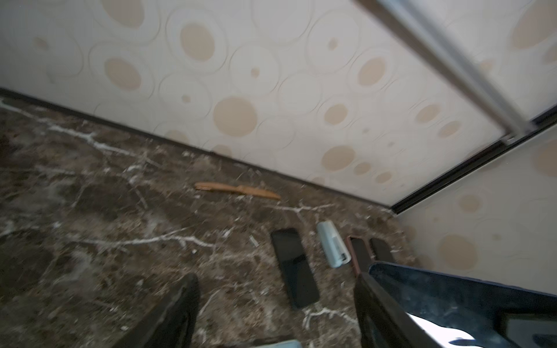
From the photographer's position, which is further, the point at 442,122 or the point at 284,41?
the point at 442,122

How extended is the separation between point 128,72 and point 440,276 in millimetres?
537

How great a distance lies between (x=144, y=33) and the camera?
1.081 feet

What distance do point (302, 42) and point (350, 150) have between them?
0.330 metres

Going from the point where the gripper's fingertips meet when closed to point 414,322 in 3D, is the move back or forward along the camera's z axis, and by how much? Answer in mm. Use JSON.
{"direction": "back", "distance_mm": 29}

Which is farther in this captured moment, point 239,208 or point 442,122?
point 442,122

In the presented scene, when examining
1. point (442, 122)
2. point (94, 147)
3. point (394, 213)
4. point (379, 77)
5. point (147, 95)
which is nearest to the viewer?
point (94, 147)

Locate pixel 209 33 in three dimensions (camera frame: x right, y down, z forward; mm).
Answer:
(-116, -229, 340)

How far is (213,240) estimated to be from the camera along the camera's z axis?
1.222 feet

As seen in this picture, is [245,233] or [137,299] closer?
[137,299]

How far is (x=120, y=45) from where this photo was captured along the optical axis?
337mm

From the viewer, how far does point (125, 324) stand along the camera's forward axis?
0.832ft

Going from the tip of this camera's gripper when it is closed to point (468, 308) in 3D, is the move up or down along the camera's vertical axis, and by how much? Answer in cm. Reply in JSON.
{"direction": "down", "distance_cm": 5.4}

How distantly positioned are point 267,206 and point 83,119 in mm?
411

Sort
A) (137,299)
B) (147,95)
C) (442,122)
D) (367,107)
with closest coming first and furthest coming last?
(137,299) < (147,95) < (367,107) < (442,122)

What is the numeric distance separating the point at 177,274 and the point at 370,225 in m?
0.589

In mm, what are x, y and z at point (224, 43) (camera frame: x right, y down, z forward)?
(-92, -221, 354)

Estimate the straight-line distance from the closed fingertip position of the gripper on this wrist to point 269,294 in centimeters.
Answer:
31.6

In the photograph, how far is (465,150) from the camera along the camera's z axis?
63.3cm

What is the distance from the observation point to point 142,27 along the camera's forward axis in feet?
1.061

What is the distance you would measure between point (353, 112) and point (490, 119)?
412mm

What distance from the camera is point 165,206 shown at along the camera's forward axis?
1.192 ft

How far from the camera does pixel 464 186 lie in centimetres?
68.2

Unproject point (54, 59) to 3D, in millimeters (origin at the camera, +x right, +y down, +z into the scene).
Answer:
(-387, -187, 341)

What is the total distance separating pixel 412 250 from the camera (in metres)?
0.692

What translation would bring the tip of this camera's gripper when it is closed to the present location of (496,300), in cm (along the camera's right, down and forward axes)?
(17.9, 4.5, 6.3)

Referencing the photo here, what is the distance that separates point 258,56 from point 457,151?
2.266 feet
